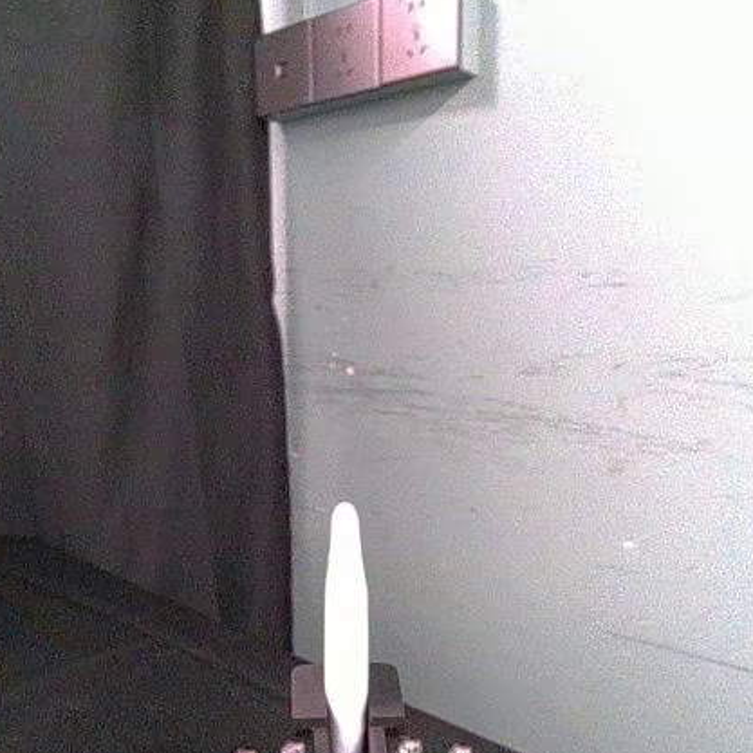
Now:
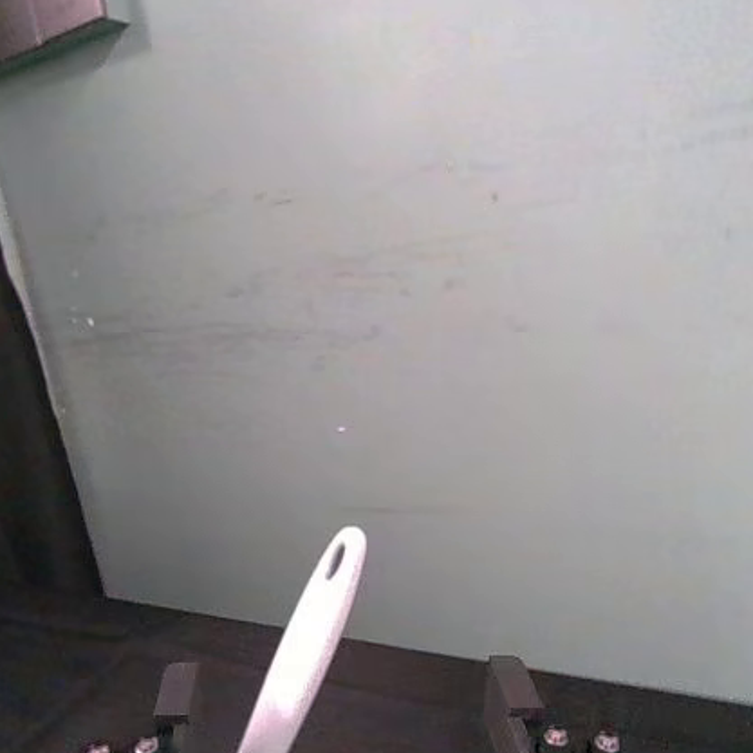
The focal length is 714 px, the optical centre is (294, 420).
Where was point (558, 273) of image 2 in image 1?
out of view
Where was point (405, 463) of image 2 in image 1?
[705, 602]
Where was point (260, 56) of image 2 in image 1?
[628, 125]
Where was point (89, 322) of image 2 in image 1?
[348, 370]
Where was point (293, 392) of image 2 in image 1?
[577, 492]
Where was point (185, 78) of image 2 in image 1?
[527, 138]
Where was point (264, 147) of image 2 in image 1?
[608, 222]
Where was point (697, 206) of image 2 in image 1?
out of view
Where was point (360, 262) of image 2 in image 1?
[702, 365]
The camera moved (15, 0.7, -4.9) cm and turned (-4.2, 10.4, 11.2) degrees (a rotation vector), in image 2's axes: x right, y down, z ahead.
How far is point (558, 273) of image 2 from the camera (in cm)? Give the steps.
Match in image 1: out of view, so can't triangulate
Depth ≈ 61.2 cm
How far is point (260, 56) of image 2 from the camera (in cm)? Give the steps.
Match in image 1: (628, 125)
Lens distortion: small
With the camera's turn undone = (628, 125) rotated by (4.2, -10.4, -11.2) degrees = (425, 35)
Parallax in x = 425 - 260 = 165 px
Pixels from centre = 425 - 294 = 131 px
Depth = (focal length * move right - pixels from centre * move ahead) / parallax = (714 * 15 - 131 * (-4.9)) / 165 = (10710 - (-641.9)) / 165 = 11351.9 / 165 = 68.8 cm
